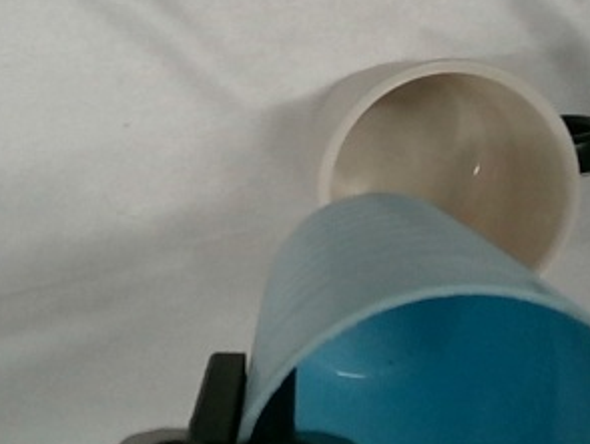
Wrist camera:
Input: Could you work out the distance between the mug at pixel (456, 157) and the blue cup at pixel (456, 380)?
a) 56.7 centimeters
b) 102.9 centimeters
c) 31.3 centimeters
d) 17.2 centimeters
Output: d)
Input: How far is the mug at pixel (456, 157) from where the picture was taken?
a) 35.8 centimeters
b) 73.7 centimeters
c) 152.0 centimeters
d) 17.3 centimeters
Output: a)
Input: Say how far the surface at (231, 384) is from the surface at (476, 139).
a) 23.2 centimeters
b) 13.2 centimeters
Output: a)
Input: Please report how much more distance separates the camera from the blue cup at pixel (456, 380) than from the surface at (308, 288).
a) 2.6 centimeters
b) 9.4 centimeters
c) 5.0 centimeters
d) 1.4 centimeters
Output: c)
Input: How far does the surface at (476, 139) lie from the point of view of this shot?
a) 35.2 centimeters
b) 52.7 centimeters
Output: a)
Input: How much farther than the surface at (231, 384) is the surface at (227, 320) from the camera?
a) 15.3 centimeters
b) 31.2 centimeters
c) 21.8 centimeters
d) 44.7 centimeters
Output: c)
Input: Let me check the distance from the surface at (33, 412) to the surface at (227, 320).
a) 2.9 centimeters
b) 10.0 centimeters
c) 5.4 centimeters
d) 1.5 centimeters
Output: b)
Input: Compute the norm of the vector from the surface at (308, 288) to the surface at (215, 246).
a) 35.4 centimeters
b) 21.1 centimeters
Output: b)
